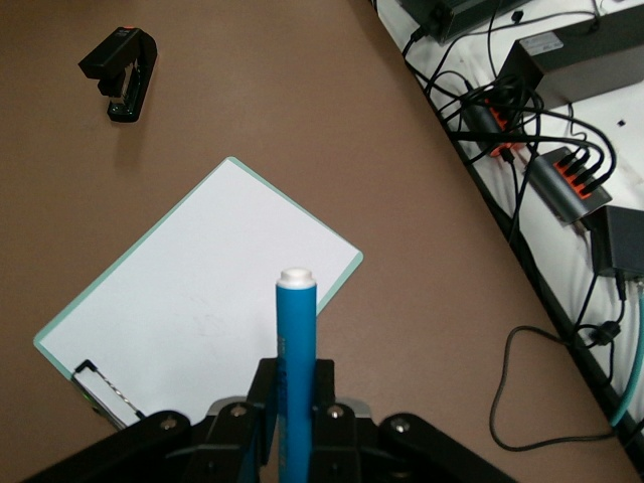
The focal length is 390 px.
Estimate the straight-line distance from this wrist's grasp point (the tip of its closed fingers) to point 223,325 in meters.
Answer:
0.284

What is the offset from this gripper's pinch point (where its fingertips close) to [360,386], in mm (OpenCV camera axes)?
(49, 92, 246)

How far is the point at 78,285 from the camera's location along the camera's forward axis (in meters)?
0.441

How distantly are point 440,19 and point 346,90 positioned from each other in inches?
7.19

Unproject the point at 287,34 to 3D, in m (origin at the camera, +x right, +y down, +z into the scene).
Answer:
(-0.057, -0.321, 0.596)

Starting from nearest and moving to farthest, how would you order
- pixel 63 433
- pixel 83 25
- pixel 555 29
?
1. pixel 63 433
2. pixel 555 29
3. pixel 83 25

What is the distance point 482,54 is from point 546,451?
54.4cm

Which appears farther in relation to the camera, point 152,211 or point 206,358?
point 152,211

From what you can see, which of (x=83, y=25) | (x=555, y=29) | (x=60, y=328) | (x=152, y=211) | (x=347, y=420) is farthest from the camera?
(x=83, y=25)

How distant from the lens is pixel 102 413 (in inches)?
15.31

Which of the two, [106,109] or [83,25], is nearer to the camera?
[106,109]

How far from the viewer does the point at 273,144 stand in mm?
520

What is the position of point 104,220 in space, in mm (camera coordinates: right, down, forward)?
(-269, -27, 472)

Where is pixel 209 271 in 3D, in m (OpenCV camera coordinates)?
(-0.133, 0.032, 0.451)

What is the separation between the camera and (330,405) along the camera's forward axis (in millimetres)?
123

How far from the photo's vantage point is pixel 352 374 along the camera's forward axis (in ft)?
1.361

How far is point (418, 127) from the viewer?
539 mm

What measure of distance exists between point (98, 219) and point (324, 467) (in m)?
0.480

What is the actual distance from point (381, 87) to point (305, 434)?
1.704 feet

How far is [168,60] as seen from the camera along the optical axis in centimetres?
57.0

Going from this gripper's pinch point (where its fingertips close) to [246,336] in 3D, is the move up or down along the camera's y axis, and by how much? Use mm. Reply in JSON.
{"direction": "down", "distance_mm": 42}

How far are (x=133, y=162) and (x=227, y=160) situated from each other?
12.3 centimetres

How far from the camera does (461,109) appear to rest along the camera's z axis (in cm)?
52.1

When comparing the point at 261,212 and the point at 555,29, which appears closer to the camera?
the point at 261,212

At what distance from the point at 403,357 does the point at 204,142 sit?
0.369m

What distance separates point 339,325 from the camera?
43.4cm

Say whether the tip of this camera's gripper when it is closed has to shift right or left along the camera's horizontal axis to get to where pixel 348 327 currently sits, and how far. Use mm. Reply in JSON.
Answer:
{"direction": "right", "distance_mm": 38}
